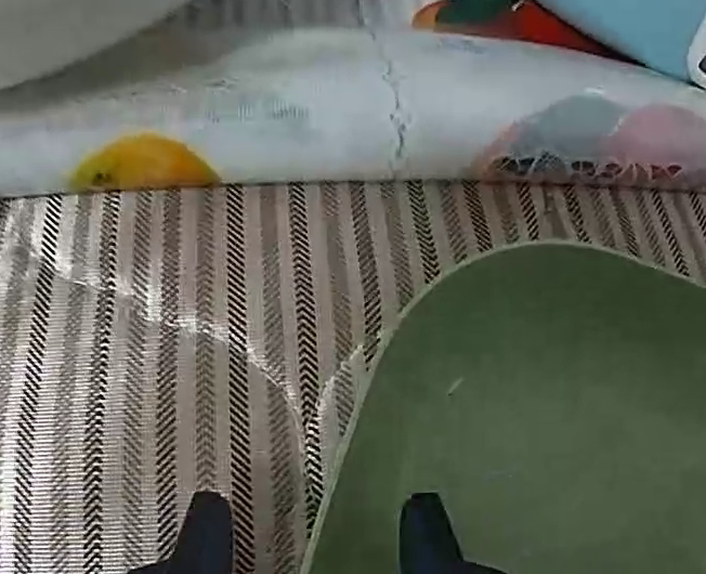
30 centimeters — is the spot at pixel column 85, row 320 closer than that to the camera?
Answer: Yes.
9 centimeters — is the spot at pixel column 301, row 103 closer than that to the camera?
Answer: No.
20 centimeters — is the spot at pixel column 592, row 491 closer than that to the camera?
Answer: Yes.
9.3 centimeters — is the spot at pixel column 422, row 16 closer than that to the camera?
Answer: No.
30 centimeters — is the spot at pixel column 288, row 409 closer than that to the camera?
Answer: Yes.
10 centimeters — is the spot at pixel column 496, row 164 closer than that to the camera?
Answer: No.
